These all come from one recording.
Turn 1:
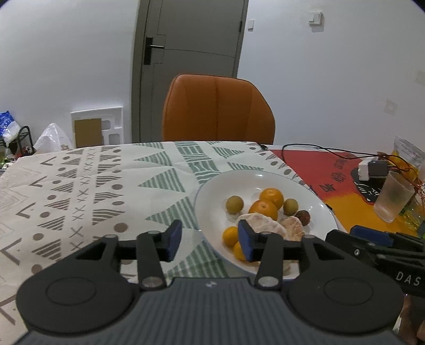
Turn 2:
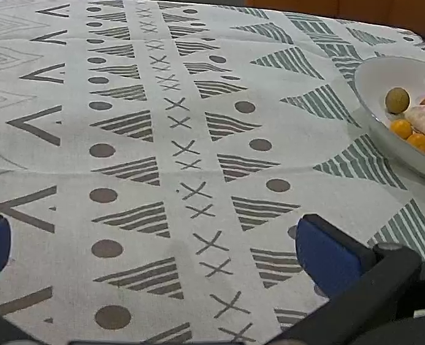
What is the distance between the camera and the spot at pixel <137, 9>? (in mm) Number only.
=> 553
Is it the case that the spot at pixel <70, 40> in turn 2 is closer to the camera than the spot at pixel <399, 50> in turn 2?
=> Yes
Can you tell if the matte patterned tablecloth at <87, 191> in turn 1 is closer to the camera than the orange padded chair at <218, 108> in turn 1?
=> Yes
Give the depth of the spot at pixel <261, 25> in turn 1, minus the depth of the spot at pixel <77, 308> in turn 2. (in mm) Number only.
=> 907
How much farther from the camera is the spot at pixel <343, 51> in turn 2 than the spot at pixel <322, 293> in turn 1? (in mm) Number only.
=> 490
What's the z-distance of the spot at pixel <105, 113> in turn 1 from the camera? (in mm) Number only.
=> 1371
